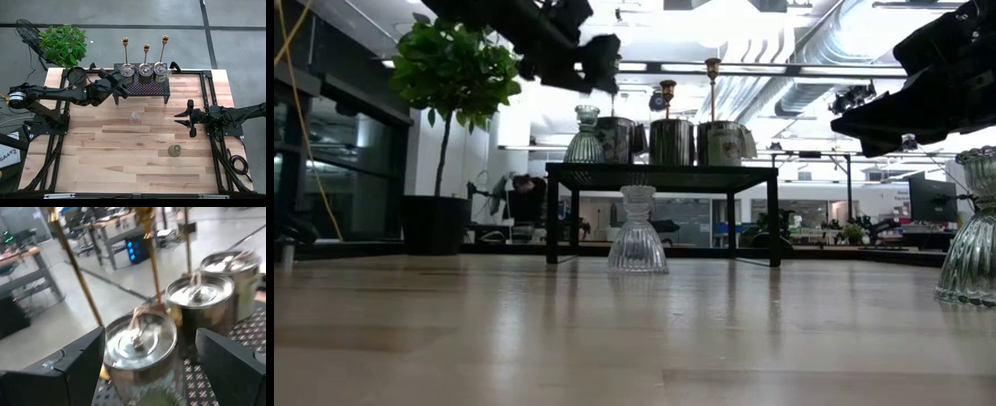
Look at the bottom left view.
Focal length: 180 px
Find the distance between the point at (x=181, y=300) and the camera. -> 0.21 meters.
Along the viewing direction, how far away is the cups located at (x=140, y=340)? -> 0.17 meters.
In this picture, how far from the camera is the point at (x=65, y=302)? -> 2.74 meters.
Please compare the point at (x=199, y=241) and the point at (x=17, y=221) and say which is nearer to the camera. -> The point at (x=199, y=241).
